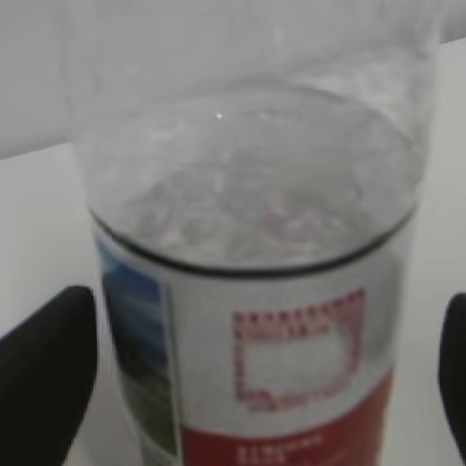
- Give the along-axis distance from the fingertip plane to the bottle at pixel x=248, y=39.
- 34.3 centimetres in the pointing direction.
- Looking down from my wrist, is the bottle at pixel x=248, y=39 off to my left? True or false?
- true
